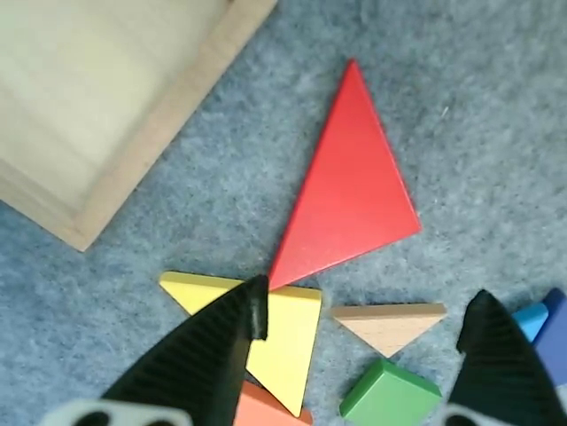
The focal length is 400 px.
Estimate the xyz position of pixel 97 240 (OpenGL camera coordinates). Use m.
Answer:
(-0.082, -0.011, -0.168)

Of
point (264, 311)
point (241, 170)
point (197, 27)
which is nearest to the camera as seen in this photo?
point (264, 311)

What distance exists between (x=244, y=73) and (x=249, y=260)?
7.5 centimetres

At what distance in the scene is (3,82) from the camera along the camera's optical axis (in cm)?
14.2

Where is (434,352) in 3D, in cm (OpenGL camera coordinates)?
(6.6, -6.6, -18.9)

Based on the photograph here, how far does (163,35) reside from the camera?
136 millimetres

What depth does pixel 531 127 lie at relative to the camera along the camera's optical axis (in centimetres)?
14.9

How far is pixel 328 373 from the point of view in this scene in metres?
0.20

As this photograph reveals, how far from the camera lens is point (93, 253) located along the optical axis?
171 millimetres

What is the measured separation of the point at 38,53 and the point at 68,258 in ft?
0.27

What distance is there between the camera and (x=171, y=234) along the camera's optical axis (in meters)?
0.17

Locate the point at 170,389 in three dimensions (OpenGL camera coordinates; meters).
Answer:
(-0.025, -0.035, -0.081)

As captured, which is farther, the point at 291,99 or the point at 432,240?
the point at 432,240

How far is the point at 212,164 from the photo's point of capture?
6.10 inches

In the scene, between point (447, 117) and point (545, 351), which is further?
point (545, 351)

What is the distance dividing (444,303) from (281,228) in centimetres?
8.0

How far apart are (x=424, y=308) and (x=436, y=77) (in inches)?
3.73

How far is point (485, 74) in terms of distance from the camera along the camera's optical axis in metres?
0.14

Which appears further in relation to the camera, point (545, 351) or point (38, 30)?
point (545, 351)

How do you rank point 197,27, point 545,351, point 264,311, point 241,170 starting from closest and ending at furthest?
point 264,311
point 197,27
point 241,170
point 545,351

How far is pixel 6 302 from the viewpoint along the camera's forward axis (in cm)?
18.1

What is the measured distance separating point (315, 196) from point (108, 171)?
0.261ft

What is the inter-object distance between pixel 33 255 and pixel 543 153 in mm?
211
